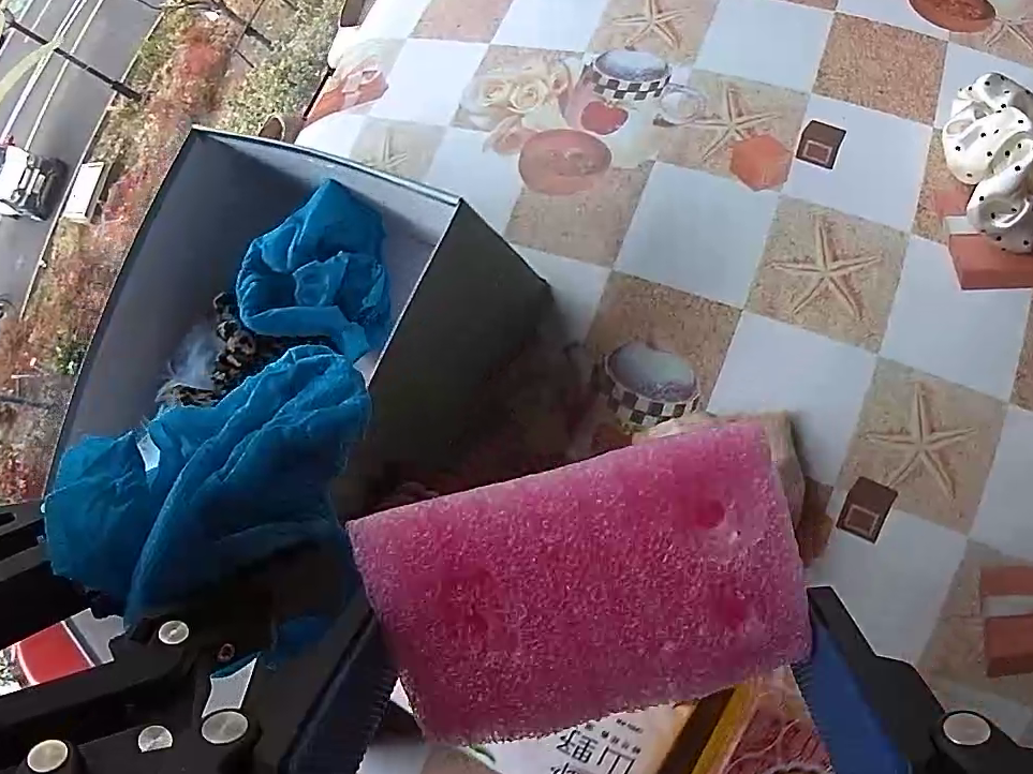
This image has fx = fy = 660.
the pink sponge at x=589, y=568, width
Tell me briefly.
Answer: About 1.6 inches across.
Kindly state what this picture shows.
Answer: The picture shows a gripper holding a pink sponge over a patterned tablecloth, beside an open grey box containing blue fabric.
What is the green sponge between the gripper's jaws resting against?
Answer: The sponge between the gripper's jaws is pink, not green.
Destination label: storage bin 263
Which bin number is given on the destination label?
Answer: Bin 263.
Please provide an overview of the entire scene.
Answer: A gripper with black and blue jaws holds a pink sponge above a table covered with a checkered cloth printed with starfish, cups and roses. To the left, an open grey box contains crumpled blue fabric and a dark spotted item, and a white fabric item with black dots lies at the right edge. A street with vehicles and reddish plants is visible at the upper left.
